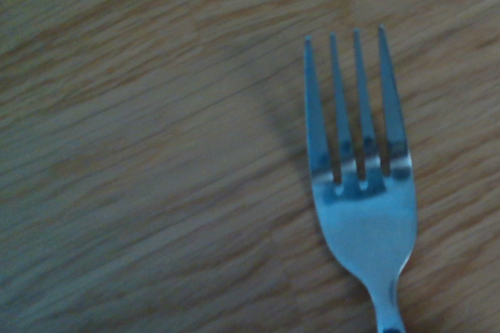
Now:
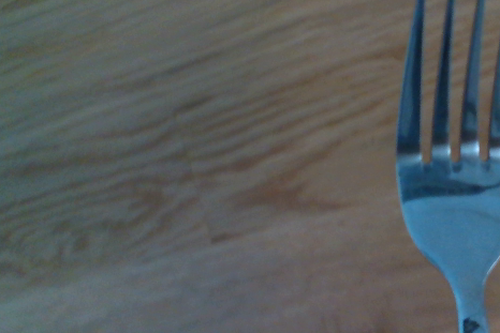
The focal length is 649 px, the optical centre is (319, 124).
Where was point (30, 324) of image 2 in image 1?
out of view
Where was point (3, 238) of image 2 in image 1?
out of view
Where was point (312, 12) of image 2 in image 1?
[423, 80]
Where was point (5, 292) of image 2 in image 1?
out of view
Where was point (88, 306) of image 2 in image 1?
out of view
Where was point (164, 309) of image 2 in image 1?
out of view
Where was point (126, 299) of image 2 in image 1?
out of view
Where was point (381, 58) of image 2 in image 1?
out of view
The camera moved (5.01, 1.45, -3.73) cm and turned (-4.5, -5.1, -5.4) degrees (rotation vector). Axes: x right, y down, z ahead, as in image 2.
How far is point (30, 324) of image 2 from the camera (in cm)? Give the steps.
Same point in image 1: out of view, so can't triangulate
Depth ≈ 21.7 cm
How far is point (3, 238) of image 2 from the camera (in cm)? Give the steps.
Same point in image 1: out of view, so can't triangulate
Depth ≈ 21.8 cm
